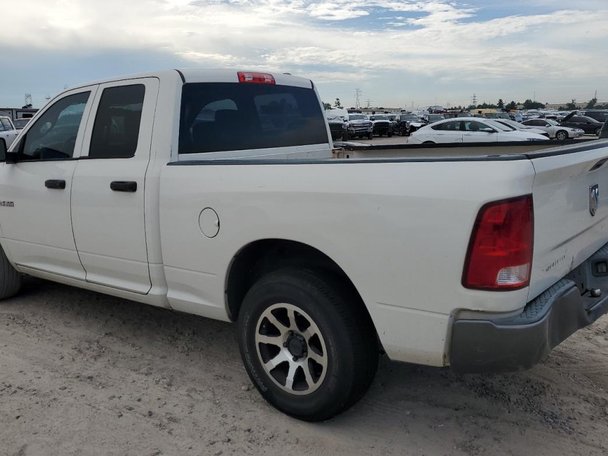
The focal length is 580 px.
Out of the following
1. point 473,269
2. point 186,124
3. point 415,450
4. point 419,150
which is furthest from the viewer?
point 419,150

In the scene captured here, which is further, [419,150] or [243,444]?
[419,150]

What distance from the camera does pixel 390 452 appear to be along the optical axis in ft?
9.54

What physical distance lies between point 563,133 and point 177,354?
2945cm

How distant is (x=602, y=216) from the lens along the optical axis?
3.35 m

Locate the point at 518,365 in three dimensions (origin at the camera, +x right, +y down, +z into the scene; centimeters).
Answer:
(93, 60, 253)

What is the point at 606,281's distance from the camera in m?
3.26

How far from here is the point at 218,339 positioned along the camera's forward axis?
4.36 metres

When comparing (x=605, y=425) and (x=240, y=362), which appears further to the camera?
(x=240, y=362)

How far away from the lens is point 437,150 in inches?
177

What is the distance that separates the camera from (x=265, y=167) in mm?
3070

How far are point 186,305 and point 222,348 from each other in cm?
75

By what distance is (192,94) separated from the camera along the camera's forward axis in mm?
3752

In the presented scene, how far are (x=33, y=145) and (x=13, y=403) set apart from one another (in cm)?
211

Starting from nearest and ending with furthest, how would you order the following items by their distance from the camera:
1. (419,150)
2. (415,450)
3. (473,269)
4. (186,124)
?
1. (473,269)
2. (415,450)
3. (186,124)
4. (419,150)

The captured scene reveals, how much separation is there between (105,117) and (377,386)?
2.59m

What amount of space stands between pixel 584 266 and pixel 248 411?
2041 millimetres

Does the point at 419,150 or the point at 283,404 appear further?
the point at 419,150

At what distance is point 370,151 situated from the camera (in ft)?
16.3

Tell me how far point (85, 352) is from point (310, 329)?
6.58ft

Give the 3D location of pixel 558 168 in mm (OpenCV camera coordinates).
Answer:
(1132, -262, 2615)

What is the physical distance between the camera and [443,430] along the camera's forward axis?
3.11 metres

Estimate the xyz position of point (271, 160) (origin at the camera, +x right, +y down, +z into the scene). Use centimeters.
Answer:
(-18, -37, 315)
